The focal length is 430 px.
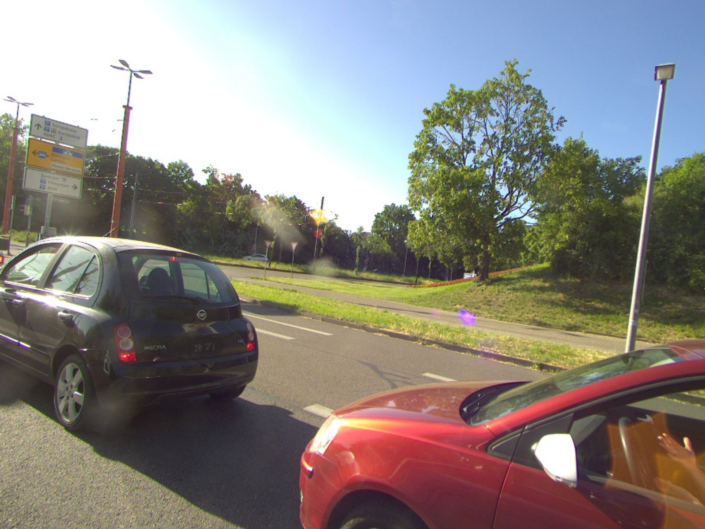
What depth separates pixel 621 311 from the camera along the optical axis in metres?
16.5

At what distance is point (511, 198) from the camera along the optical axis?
23.7 metres

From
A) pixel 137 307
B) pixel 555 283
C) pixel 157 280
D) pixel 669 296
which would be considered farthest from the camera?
pixel 555 283

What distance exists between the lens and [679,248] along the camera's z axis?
57.2ft

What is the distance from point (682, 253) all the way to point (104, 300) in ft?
67.8

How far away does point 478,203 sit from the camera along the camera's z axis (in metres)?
21.9

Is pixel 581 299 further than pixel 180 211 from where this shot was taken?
No

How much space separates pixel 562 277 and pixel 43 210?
68168 millimetres

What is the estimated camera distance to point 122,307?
364cm

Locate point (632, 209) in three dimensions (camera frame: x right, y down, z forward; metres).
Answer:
(15.01, -2.82, 22.59)

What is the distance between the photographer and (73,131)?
21.3m

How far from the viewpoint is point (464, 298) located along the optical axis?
2209 cm

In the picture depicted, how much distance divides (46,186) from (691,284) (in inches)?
1110

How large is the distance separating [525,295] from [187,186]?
65.7 m

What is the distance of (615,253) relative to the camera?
1899 cm

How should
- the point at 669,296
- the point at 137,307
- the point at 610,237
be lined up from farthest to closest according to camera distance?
1. the point at 610,237
2. the point at 669,296
3. the point at 137,307

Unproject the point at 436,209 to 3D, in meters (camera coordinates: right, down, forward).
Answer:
(4.51, -2.83, 23.09)

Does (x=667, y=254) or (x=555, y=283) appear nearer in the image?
(x=667, y=254)

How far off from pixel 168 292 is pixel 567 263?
70.1 feet

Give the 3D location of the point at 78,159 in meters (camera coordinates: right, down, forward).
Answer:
(-13.04, -4.79, 21.55)

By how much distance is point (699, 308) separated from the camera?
15677 millimetres

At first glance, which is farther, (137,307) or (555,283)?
(555,283)

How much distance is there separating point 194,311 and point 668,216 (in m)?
20.9
